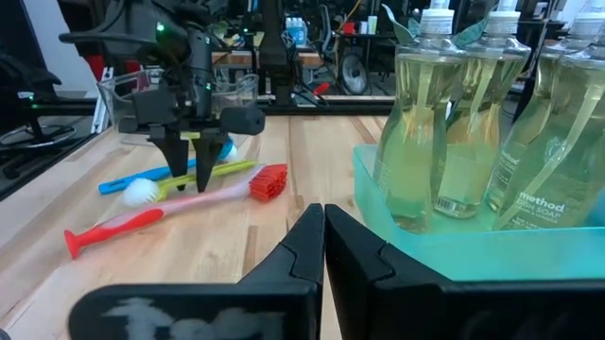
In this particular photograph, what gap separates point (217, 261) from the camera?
0.308 m

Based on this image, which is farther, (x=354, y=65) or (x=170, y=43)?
(x=354, y=65)

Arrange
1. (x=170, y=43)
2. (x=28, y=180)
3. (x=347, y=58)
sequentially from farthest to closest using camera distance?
(x=347, y=58), (x=28, y=180), (x=170, y=43)

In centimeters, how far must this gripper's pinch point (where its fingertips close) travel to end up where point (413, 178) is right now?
22.3

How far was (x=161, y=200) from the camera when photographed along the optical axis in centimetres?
39.1

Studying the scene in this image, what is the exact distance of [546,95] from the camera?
11.22 inches

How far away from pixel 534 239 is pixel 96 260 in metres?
0.400

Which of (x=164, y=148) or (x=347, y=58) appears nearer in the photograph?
(x=164, y=148)

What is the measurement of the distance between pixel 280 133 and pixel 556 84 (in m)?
0.443

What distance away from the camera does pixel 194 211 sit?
38.0 cm

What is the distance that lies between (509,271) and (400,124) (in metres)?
0.160

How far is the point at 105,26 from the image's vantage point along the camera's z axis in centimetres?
30.7

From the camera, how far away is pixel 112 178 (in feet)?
1.461

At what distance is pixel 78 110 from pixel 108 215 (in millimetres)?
484

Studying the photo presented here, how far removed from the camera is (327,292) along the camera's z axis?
0.277m

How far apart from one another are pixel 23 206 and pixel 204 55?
0.293 meters

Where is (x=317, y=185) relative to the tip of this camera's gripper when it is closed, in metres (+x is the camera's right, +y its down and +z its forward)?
(0.012, 0.003, 0.335)

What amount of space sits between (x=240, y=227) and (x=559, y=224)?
1.032ft

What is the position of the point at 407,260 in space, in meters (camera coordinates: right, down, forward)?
(0.023, 0.019, 0.066)

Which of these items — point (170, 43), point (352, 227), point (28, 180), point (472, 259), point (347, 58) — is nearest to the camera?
point (352, 227)

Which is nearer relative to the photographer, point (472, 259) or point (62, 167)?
point (472, 259)

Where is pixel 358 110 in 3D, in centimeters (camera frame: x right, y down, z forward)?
(13.9, -14.7, 75.1)

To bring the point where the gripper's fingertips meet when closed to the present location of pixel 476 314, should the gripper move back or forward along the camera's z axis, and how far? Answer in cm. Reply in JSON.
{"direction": "back", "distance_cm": 7.5}

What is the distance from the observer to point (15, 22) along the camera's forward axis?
2.408 metres

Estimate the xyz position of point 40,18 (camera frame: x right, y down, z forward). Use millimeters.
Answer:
(-2620, -1527, 3061)

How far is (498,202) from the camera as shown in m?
0.333

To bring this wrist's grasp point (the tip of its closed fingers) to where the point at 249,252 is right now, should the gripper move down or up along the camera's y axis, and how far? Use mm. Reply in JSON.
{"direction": "down", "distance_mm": 67}
